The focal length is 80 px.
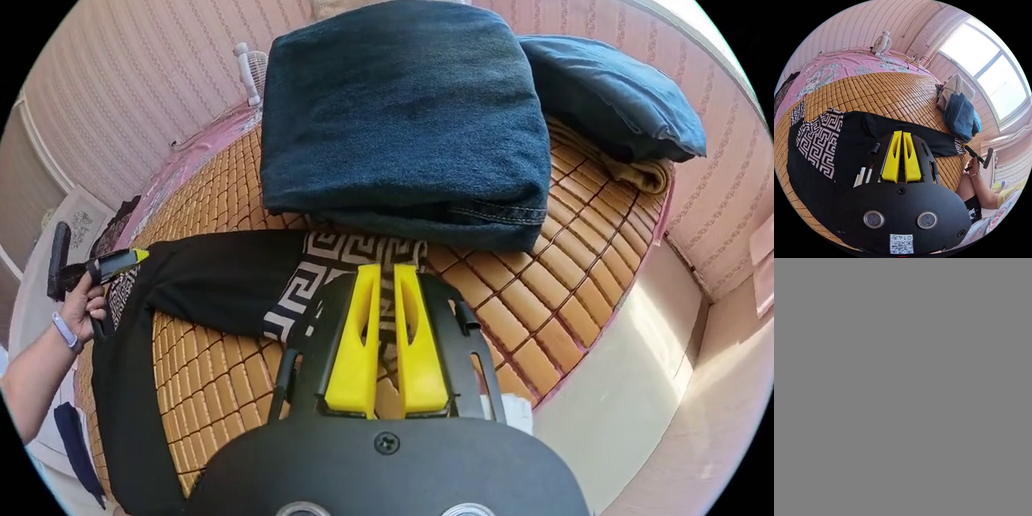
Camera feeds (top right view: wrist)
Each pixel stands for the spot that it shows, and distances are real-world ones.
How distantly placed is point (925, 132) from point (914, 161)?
0.833 feet

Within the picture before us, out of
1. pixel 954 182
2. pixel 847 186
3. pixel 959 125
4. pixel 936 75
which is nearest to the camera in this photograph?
pixel 847 186

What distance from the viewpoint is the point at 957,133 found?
362mm

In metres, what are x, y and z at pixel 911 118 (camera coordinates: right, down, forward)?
(0.031, -0.056, 0.327)

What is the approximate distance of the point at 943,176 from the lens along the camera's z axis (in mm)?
268

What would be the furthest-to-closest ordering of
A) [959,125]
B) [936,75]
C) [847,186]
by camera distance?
[936,75], [959,125], [847,186]

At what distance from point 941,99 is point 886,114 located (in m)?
0.37

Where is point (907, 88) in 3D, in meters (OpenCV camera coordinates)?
(0.019, -0.265, 0.423)

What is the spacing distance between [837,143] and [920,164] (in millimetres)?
232

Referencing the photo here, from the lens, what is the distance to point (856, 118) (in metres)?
0.22

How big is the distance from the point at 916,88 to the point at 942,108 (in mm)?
220

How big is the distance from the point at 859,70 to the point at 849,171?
54.7cm

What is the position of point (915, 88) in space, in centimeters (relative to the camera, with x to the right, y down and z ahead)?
(7.7, -29.5, 46.4)

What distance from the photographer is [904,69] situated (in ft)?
1.80

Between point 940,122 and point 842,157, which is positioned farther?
point 940,122

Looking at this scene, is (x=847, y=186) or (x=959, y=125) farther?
(x=959, y=125)

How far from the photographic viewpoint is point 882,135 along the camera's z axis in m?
0.24

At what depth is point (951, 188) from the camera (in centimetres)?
26.1

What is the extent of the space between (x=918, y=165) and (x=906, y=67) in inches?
33.12

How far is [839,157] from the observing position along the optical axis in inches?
6.20

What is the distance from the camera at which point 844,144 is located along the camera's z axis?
0.582 ft

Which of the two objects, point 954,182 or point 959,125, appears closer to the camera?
point 954,182

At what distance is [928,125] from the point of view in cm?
35.9
